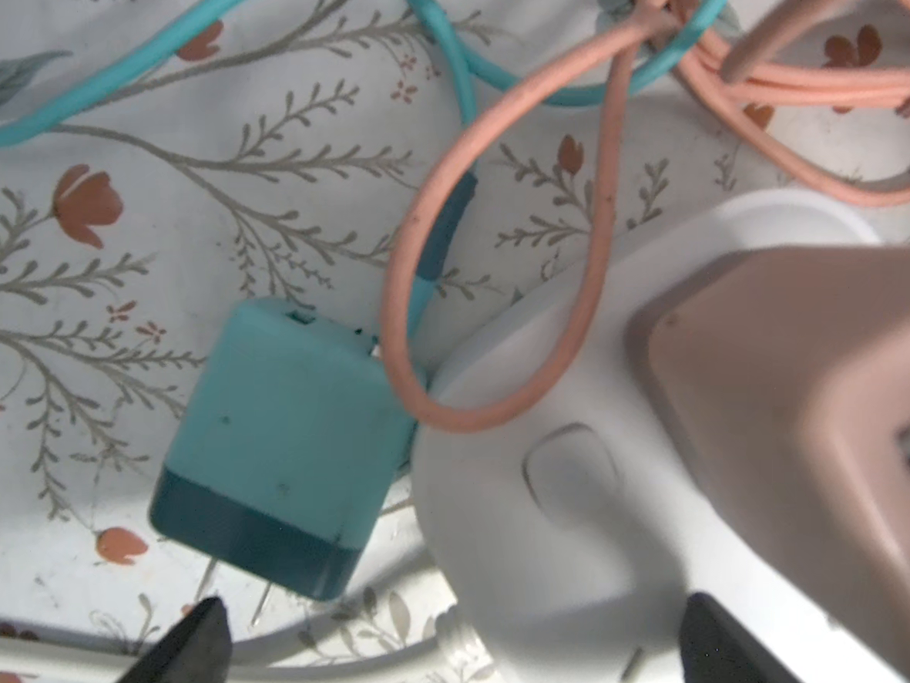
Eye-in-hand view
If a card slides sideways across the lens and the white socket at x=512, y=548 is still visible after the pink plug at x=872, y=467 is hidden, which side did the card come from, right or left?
Right
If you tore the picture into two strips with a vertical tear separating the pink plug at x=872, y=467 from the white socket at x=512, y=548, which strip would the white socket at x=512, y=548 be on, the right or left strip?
Left
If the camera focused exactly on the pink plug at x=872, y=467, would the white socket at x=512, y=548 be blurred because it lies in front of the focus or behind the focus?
Behind the focus
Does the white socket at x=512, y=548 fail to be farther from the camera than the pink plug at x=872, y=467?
No
